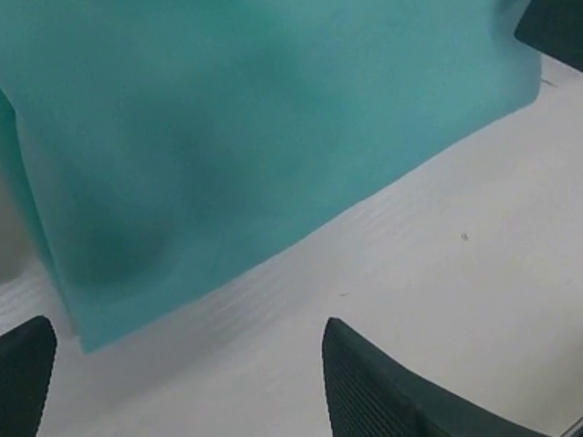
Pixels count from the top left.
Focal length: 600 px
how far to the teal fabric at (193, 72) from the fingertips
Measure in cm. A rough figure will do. 7
